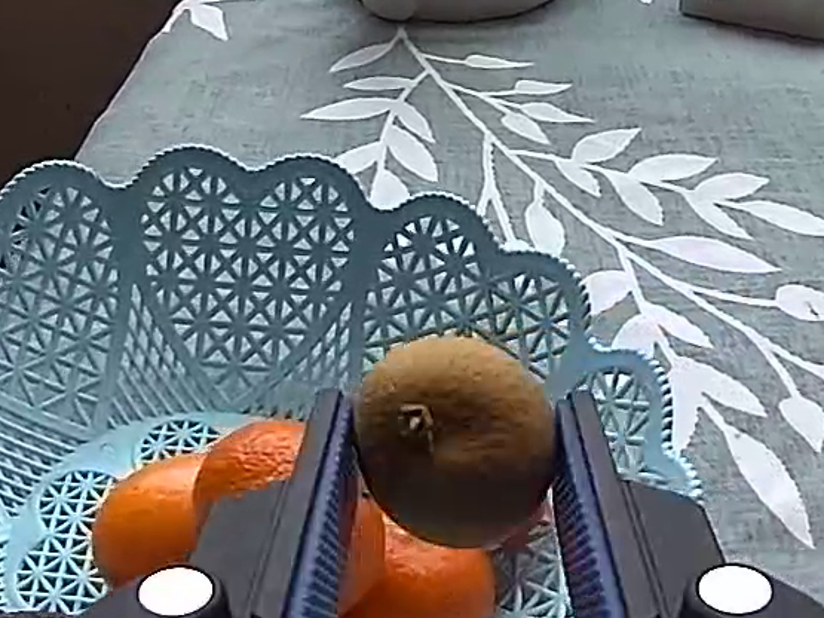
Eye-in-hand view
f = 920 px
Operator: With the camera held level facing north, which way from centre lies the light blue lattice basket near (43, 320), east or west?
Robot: west
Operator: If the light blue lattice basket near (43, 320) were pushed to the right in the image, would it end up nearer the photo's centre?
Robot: yes
